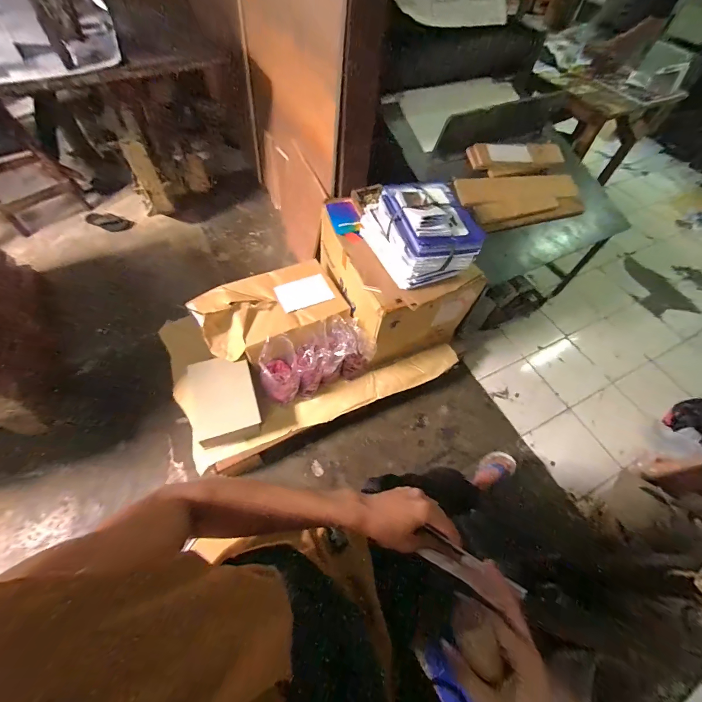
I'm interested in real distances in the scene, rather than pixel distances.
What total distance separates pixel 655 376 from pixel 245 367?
2000mm

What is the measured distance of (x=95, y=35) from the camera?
137.8cm

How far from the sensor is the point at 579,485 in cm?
134.3

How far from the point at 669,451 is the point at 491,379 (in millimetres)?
715

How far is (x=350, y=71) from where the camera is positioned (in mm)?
1053

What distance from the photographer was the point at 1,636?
6.05 inches

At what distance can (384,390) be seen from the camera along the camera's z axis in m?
1.343

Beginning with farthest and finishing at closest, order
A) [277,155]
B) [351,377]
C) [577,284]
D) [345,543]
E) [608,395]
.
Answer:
[577,284], [277,155], [608,395], [351,377], [345,543]

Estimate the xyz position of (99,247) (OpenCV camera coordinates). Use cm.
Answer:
(-170.2, -70.2, 217.3)

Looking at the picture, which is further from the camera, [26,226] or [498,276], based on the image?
[26,226]

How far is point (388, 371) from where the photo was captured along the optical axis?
1389 millimetres

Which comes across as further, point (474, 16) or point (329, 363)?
point (474, 16)

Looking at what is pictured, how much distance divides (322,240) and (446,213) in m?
0.688

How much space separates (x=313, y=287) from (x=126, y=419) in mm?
1069

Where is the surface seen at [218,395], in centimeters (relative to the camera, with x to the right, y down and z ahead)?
(-50.7, 17.2, 122.8)

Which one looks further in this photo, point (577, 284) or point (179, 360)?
point (577, 284)

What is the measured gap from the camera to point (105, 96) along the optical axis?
141.3 cm

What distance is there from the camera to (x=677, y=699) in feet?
1.353

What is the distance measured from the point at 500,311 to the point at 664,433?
0.819 metres

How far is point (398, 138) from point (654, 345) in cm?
175.8

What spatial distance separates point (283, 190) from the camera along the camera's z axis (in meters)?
1.875

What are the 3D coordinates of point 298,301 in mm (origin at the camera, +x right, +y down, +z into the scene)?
(-212, -201, 1303)

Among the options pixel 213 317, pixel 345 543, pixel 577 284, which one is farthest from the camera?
pixel 577 284
